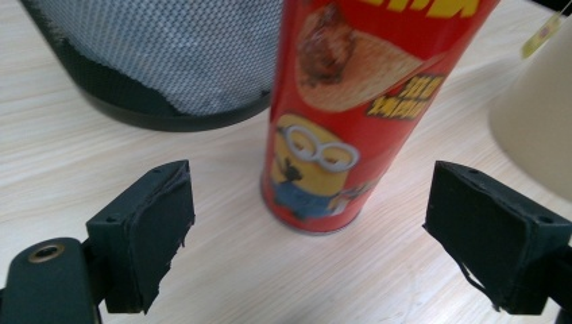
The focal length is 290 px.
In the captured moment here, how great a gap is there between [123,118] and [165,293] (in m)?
0.129

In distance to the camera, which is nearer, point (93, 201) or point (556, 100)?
point (93, 201)

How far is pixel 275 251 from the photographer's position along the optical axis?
0.168m

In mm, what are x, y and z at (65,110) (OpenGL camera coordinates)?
(-163, 38, -214)

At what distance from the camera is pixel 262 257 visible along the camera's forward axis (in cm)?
16.5

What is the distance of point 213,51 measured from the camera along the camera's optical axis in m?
0.177

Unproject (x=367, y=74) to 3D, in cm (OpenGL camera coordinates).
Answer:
(2.5, 2.7, -9.1)

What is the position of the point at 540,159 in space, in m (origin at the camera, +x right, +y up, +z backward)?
(0.193, 0.002, -0.220)

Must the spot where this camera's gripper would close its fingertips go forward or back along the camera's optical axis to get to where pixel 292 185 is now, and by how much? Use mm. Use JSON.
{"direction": "forward", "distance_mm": 34}

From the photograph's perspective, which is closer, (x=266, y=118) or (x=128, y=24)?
(x=128, y=24)

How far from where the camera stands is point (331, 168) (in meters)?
0.127

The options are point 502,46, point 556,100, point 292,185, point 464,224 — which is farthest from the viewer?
point 502,46

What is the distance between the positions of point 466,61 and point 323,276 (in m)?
0.305

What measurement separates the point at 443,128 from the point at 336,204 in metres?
0.158

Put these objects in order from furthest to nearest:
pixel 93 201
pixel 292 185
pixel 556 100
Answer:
1. pixel 556 100
2. pixel 93 201
3. pixel 292 185

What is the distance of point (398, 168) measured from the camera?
0.718ft

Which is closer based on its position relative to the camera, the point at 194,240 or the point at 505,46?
the point at 194,240

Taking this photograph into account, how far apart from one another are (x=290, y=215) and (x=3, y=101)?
225 millimetres

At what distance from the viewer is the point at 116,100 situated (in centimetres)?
19.8

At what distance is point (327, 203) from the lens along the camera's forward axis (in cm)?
14.8

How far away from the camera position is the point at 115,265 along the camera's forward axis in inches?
2.42

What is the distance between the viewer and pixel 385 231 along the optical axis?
185 millimetres

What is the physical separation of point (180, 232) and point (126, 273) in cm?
2.1

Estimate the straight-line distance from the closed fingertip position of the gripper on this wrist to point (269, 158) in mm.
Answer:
46

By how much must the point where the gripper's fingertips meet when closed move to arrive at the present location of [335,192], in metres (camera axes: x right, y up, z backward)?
(0.014, -0.007, -0.027)

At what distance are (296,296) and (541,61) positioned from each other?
24.4 cm

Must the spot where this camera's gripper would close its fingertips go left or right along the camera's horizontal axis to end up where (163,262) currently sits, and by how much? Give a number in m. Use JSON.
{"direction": "left", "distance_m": 0.041}
